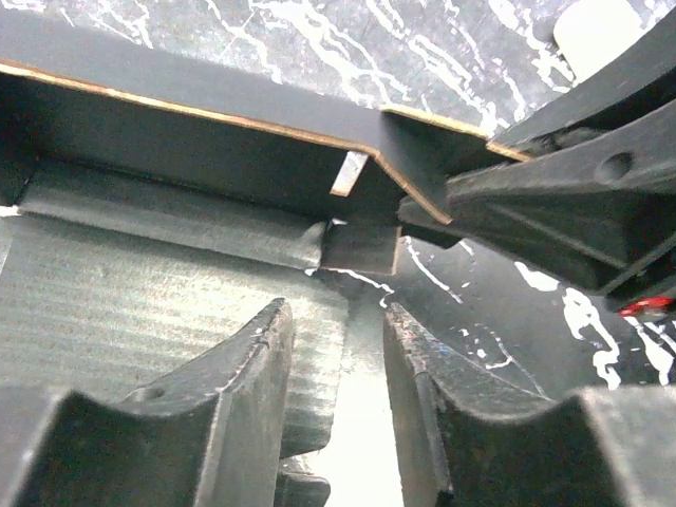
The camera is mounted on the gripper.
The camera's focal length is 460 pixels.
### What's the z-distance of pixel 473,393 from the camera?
Approximately 76 mm

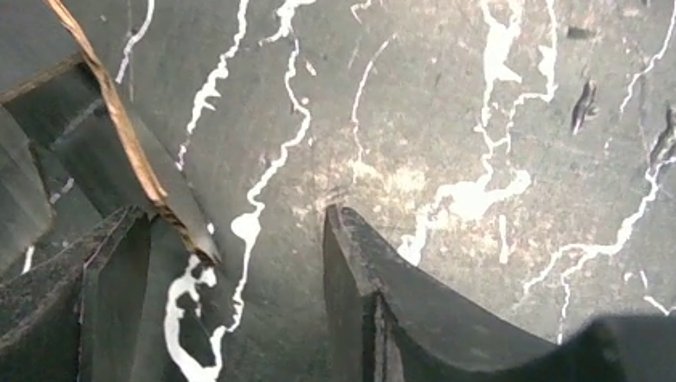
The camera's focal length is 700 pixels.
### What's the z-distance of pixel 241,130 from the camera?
Approximately 183 mm

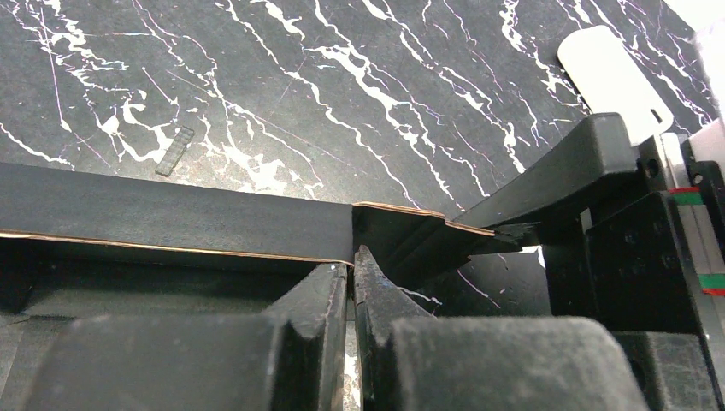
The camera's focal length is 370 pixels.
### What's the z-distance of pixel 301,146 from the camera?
Approximately 217 mm

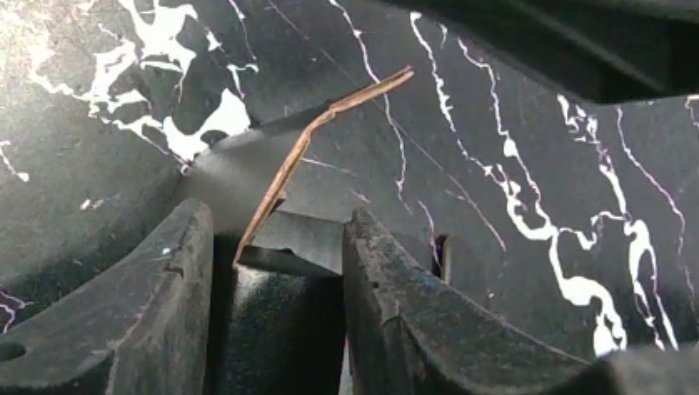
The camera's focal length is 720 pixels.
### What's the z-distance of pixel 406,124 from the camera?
Approximately 255 mm

